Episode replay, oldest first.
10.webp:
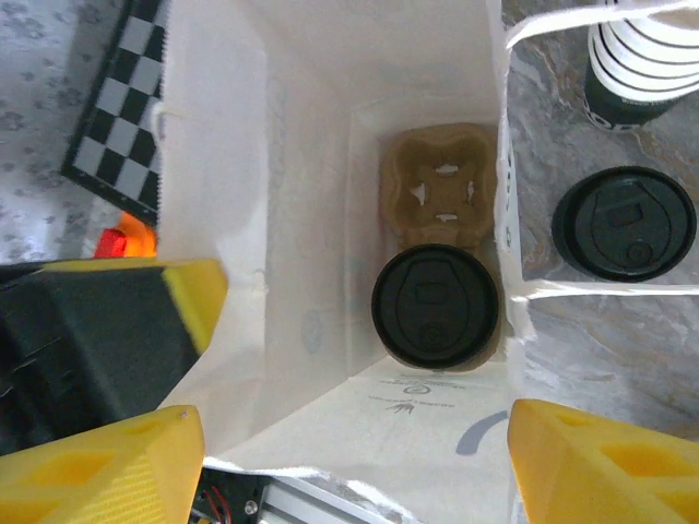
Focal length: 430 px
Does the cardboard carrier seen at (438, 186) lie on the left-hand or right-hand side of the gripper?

Right.

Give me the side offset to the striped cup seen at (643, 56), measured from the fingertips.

Right by 16.7 centimetres.

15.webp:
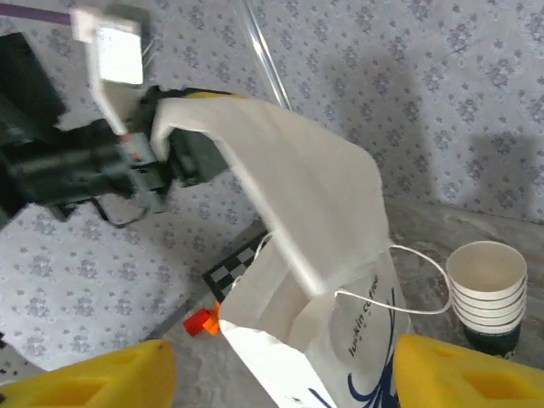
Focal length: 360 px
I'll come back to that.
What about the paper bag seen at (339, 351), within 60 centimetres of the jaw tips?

Yes.

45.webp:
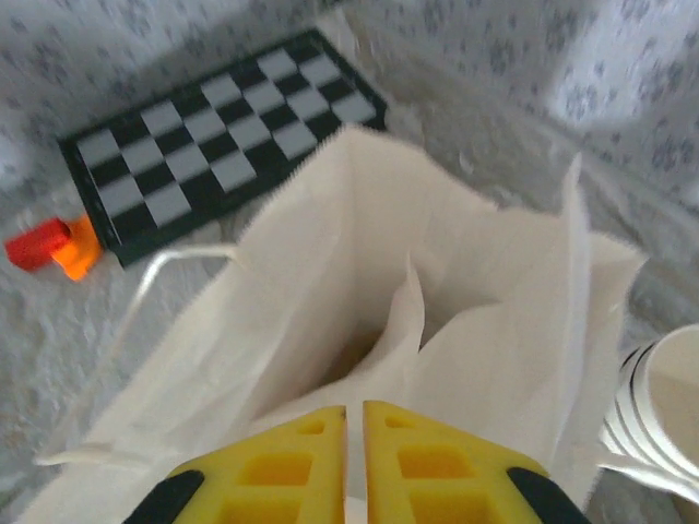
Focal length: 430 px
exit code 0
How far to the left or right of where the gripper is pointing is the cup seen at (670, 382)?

Right by 18.0 centimetres.

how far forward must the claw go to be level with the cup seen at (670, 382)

11.7 centimetres.

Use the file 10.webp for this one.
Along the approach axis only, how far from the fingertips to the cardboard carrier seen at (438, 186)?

32.1 centimetres.

